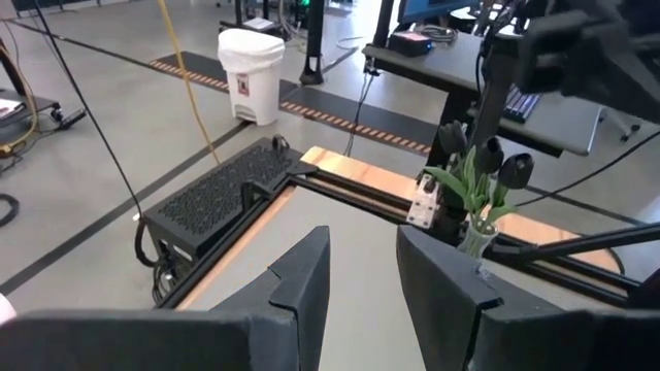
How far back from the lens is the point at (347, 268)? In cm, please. about 61 cm
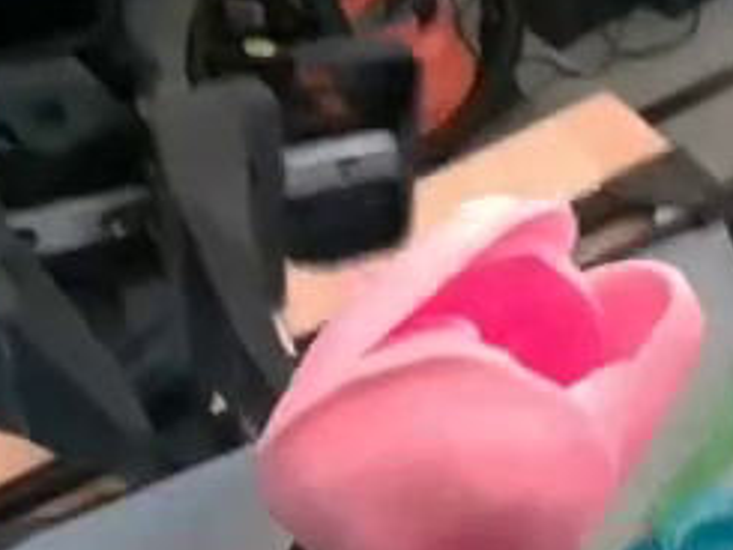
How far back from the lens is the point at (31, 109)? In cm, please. about 20 cm
